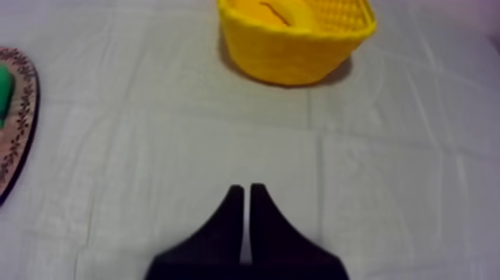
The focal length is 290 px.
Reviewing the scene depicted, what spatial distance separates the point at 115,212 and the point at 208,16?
286mm

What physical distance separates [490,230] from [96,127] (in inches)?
21.54

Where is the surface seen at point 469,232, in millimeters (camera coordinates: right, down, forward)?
(291, 126, 305)

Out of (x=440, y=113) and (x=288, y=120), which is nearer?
(x=288, y=120)

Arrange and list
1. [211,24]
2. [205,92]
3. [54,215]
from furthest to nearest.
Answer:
[211,24] → [205,92] → [54,215]

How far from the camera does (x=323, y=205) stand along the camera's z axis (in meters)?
0.294

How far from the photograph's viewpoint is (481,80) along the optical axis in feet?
1.448

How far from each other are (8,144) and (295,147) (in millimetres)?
348

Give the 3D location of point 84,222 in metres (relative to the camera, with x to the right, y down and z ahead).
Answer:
(-0.176, 0.082, 0.246)

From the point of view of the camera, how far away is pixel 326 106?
0.347 meters

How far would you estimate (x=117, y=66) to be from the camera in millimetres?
326

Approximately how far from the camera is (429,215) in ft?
1.006

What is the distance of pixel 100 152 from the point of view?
27.9 centimetres

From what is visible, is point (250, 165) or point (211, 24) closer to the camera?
point (250, 165)

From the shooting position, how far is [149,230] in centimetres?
25.6

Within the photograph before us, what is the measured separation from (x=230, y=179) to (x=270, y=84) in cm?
13.0

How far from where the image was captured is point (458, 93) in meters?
0.408
